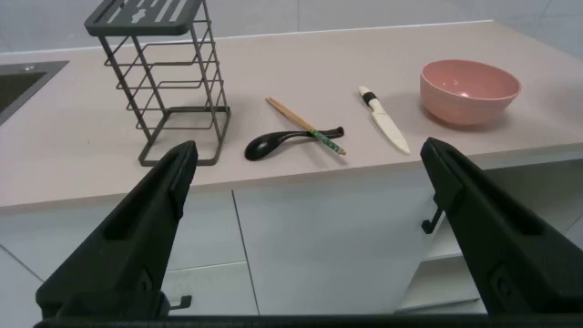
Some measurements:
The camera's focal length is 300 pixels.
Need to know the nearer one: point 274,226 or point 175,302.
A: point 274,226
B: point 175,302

A: point 274,226

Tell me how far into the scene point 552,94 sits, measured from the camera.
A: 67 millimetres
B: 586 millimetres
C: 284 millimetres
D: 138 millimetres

B: 586 millimetres

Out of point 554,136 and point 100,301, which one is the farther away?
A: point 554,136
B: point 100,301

A: point 554,136

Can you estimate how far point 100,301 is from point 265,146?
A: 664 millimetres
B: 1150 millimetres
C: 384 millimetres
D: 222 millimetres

C: 384 millimetres

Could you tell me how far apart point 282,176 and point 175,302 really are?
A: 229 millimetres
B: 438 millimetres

B: 438 millimetres

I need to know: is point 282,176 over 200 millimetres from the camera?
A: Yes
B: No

A: Yes

